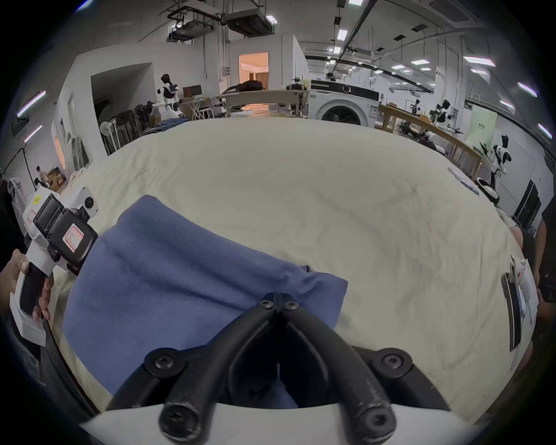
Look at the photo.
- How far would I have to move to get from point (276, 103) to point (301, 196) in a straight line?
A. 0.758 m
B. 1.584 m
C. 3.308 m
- B. 1.584 m
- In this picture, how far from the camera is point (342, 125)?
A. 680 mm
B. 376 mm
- A. 680 mm
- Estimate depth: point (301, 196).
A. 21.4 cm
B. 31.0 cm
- A. 21.4 cm
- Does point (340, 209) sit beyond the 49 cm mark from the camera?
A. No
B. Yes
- A. No
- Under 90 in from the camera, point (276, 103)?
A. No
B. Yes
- B. Yes
